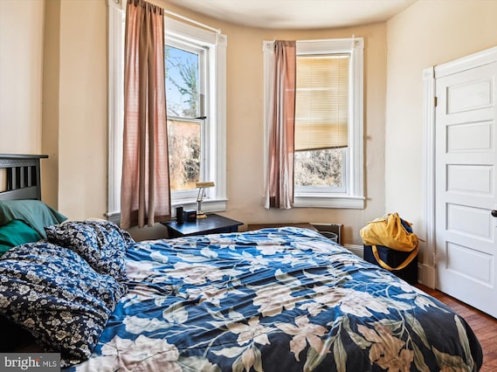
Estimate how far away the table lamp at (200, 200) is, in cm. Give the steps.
Edge pixels: (205, 181), (206, 218)
Actual size: about 36.1 cm
Apparent size = sqrt((206 - 205)^2 + (218 - 181)^2) = 37 px
Focal length: about 300 px
Depth = focal length * actual size / apparent size = 300 * 36.1 / 37 = 292.7 cm
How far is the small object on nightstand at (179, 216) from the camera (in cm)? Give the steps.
Edge pixels: (179, 206), (180, 224)
Actual size: about 16.8 cm
Apparent size = sqrt((180 - 179)^2 + (224 - 206)^2) = 18 px
Depth = focal length * actual size / apparent size = 300 * 16.8 / 18 = 280.0 cm
